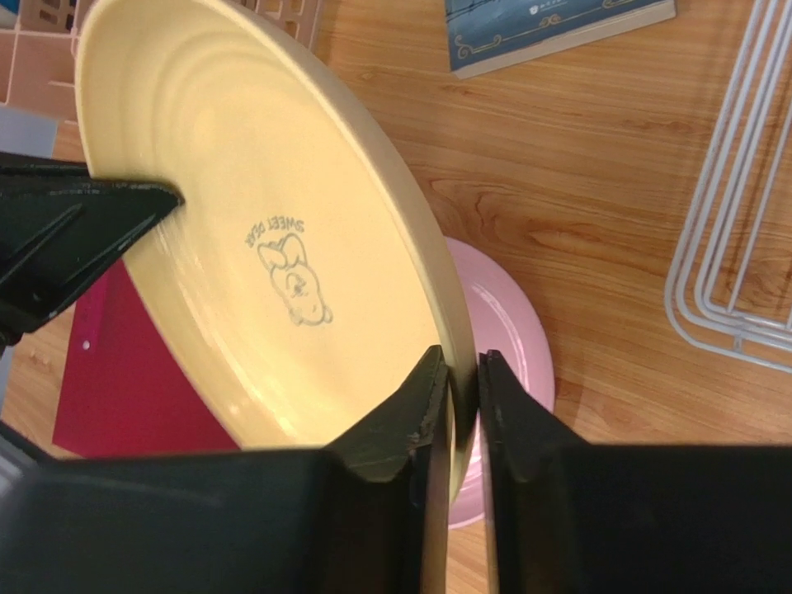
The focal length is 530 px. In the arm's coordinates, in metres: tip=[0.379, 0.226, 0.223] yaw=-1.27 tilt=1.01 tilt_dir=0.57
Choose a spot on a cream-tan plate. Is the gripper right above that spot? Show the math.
Cream-tan plate: pixel (256, 247)
Where the gripper would land: (594, 343)
Error right in the picture ≈ -0.102 m
Error up in the picture ≈ 0.041 m
Picture right, in the arm's axes = (cos(yaw), sin(yaw)) = (cos(-1.27), sin(-1.27)) = (0.296, -0.955)
Picture up, in the arm's axes = (-sin(yaw), cos(yaw)) = (0.955, 0.296)
Move = error right * picture right + error up * picture up = -0.102 * (0.296, -0.955) + 0.041 * (0.955, 0.296) = (0.009, 0.110) m
Goal = tip + move = (0.379, 0.226) + (0.009, 0.110) = (0.388, 0.336) m
Length of the move = sqrt(0.009^2 + 0.110^2) = 0.110 m
Lined up (within 0.02 m)? 0.110 >= 0.02, so no
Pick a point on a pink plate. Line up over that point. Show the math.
Pink plate: pixel (506, 324)
Where the gripper would land: (594, 343)
Error right in the picture ≈ -0.053 m
Error up in the picture ≈ 0.012 m
Picture right, in the arm's axes = (cos(yaw), sin(yaw)) = (cos(-1.27), sin(-1.27)) = (0.296, -0.955)
Picture up, in the arm's axes = (-sin(yaw), cos(yaw)) = (0.955, 0.296)
Move = error right * picture right + error up * picture up = -0.053 * (0.296, -0.955) + 0.012 * (0.955, 0.296) = (-0.004, 0.054) m
Goal = tip + move = (0.379, 0.226) + (-0.004, 0.054) = (0.375, 0.280) m
Length of the move = sqrt((-0.004)^2 + 0.054^2) = 0.054 m
Already lined up (within 0.02 m)? 0.054 >= 0.02, so no
